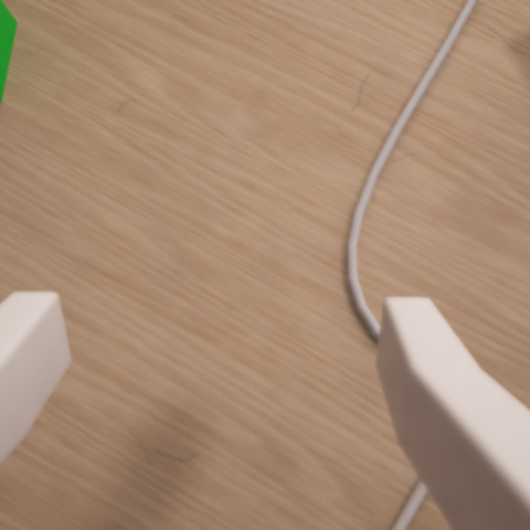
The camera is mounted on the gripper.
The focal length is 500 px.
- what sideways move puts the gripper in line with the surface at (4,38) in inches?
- Looks like 3.5 inches to the left.
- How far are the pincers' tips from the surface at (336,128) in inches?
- About 4.4 inches.
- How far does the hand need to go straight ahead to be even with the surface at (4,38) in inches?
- That'd be 4.6 inches.
